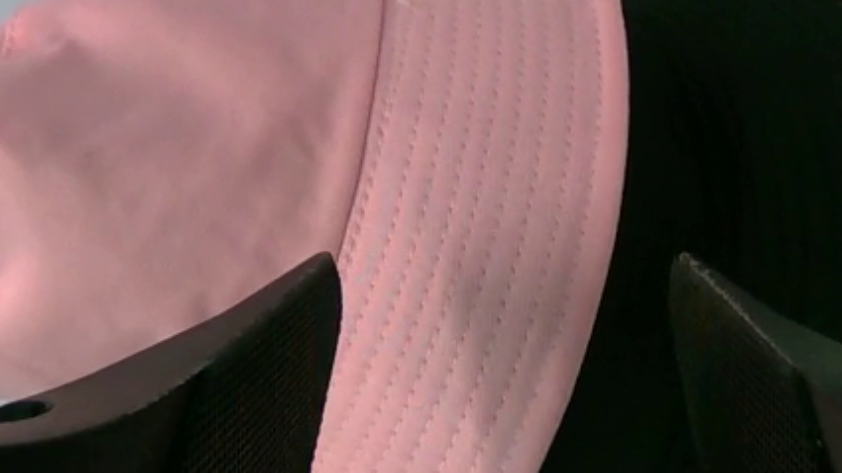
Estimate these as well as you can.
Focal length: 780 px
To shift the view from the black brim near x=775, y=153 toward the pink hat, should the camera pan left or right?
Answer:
left
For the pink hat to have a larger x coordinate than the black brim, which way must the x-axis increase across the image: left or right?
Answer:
left
